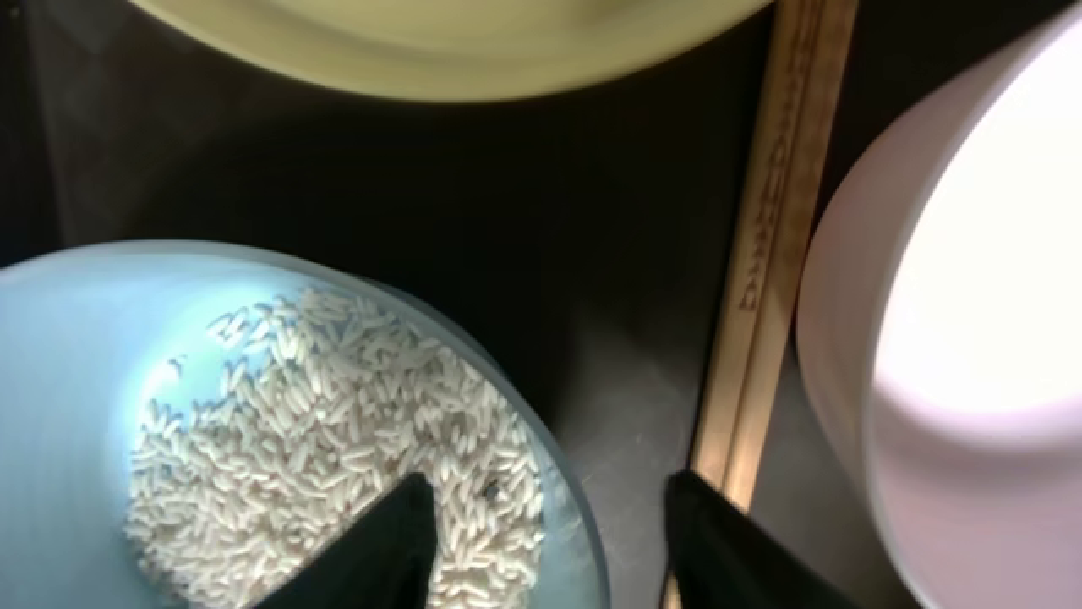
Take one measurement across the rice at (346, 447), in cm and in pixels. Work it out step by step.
True size: about 8.4 cm
Opposite edges: (133, 449), (529, 447)
Size in pixels = sqrt((529 - 133)^2 + (449 - 447)^2) = 396 px
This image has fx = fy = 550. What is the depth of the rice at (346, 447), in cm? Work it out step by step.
Distance from the camera = focal length * true size / size in pixels = 550 * 8.4 / 396 = 11.7 cm
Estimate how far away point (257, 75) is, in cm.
11.1
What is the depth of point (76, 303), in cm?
9.7
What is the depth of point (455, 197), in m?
0.116
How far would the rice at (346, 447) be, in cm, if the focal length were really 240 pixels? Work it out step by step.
Distance from the camera = focal length * true size / size in pixels = 240 * 8.4 / 396 = 5.1 cm
